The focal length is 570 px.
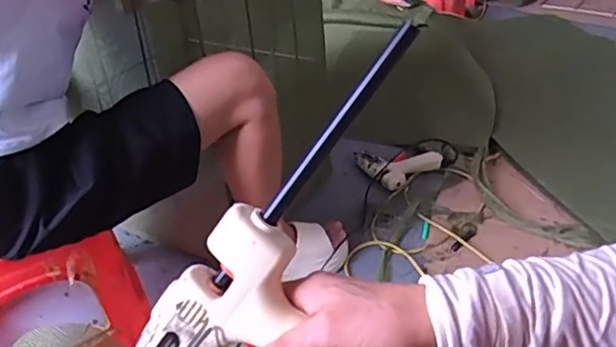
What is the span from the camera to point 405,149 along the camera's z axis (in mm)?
1372

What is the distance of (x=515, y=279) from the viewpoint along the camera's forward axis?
1.055 feet

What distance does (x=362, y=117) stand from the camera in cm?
138.5

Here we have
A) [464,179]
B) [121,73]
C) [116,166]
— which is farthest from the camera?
[464,179]

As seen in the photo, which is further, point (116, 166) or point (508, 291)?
point (116, 166)

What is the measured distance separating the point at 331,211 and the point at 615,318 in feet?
3.250

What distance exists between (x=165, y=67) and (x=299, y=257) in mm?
524

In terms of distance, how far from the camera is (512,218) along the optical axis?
1169mm

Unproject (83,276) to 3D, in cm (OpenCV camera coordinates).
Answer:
(-33.8, 15.5, 85.9)

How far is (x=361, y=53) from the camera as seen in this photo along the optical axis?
61.75 inches

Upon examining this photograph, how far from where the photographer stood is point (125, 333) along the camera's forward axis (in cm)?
92.9

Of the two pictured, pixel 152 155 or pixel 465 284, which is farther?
pixel 152 155

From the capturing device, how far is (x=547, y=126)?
1701 mm

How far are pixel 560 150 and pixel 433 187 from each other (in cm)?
64.4

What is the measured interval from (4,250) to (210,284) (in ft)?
1.675

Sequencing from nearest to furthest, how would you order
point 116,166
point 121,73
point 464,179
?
point 116,166, point 121,73, point 464,179

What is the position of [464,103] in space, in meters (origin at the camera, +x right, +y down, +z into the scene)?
(0.420, -0.188, 1.542)

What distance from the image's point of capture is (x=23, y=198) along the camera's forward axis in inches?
28.48

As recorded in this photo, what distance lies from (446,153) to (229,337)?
3.465 ft

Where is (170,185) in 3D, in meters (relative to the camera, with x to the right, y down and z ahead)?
(-0.200, 0.017, 0.831)

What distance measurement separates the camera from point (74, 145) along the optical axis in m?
0.754

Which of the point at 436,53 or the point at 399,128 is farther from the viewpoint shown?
the point at 436,53

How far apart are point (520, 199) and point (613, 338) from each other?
957 mm
